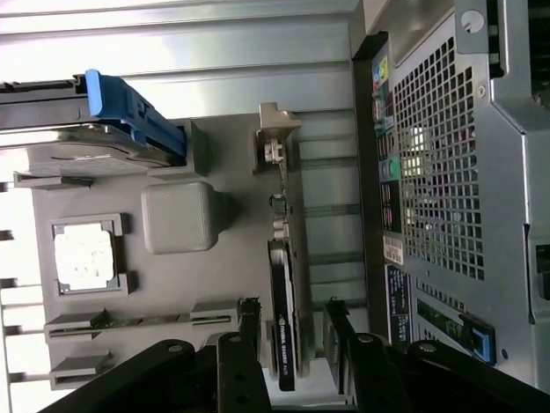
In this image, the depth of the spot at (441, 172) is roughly 0.176 meters.
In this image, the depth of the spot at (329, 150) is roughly 0.286 meters.
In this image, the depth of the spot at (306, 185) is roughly 0.287 meters.
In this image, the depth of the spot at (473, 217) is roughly 0.151 meters.
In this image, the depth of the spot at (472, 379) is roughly 0.082 meters.
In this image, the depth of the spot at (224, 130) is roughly 0.279 meters.
